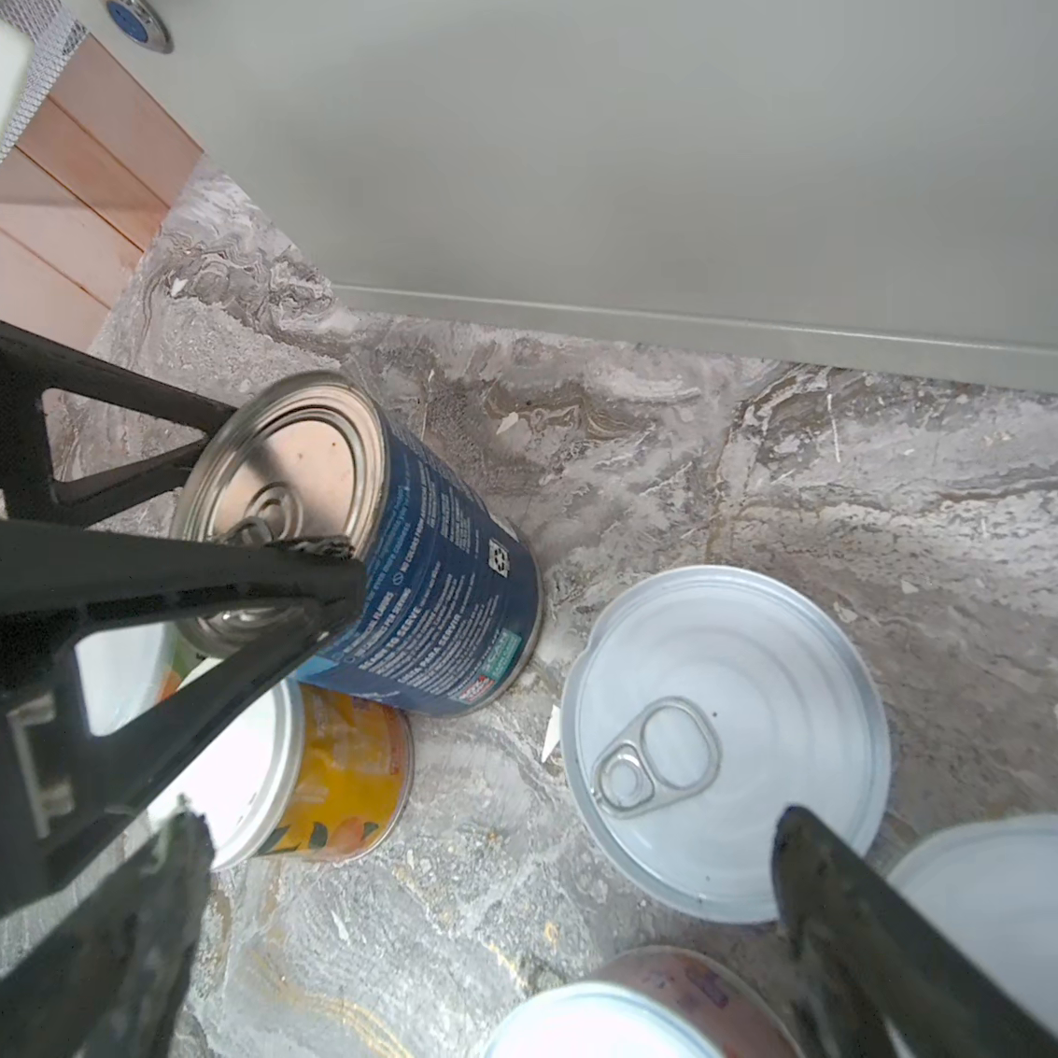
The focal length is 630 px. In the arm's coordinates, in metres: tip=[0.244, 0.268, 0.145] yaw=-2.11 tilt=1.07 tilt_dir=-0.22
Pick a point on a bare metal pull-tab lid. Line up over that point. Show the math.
Bare metal pull-tab lid: pixel (327, 467)
Going straight down, the gripper lands at: (628, 850)
Gap right in the picture ≈ -0.060 m
Gap up in the picture ≈ 0.091 m
Picture right, in the arm's axes = (cos(yaw), sin(yaw)) = (cos(-2.11), sin(-2.11)) = (-0.513, -0.858)
Picture up, in the arm's axes = (-sin(yaw), cos(yaw)) = (0.858, -0.513)
Move = gap right × picture right + gap up × picture up = -0.060 × (-0.513, -0.858) + 0.091 × (0.858, -0.513) = (0.109, 0.005) m
Goal = tip + move = (0.244, 0.268) + (0.109, 0.005) = (0.353, 0.273) m
Length of the move = √(0.109² + 0.005²) = 0.109 m
Lined up before moving (within 0.02 m)? 0.109 ≥ 0.02, so no
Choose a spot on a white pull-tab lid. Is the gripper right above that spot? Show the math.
White pull-tab lid: pixel (722, 743)
Going straight down, the gripper lands at: (628, 850)
Gap right in the picture ≈ 0.025 m
Gap up in the picture ≈ 0.020 m
Picture right, in the arm's axes = (cos(yaw), sin(yaw)) = (cos(-2.11), sin(-2.11)) = (-0.513, -0.858)
Picture up, in the arm's axes = (-sin(yaw), cos(yaw)) = (0.858, -0.513)
Move = gap right × picture right + gap up × picture up = 0.025 × (-0.513, -0.858) + 0.020 × (0.858, -0.513) = (0.004, -0.032) m
Goal = tip + move = (0.244, 0.268) + (0.004, -0.032) = (0.248, 0.236) m
Length of the move = √(0.004² + (-0.032)²) = 0.032 m
Lined up (within 0.02 m)? 0.032 ≥ 0.02, so no
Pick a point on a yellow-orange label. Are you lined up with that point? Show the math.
Yellow-orange label: pixel (339, 781)
Going straight down, the gripper lands at: (628, 850)
Gap right in the picture ≈ -0.105 m
Gap up in the picture ≈ 0.021 m
Picture right, in the arm's axes = (cos(yaw), sin(yaw)) = (cos(-2.11), sin(-2.11)) = (-0.513, -0.858)
Picture up, in the arm's axes = (-sin(yaw), cos(yaw)) = (0.858, -0.513)
Move = gap right × picture right + gap up × picture up = -0.105 × (-0.513, -0.858) + 0.021 × (0.858, -0.513) = (0.072, 0.079) m
Goal = tip + move = (0.244, 0.268) + (0.072, 0.079) = (0.316, 0.347) m
Length of the move = √(0.072² + 0.079²) = 0.107 m
Lined up (within 0.02 m)? 0.107 ≥ 0.02, so no
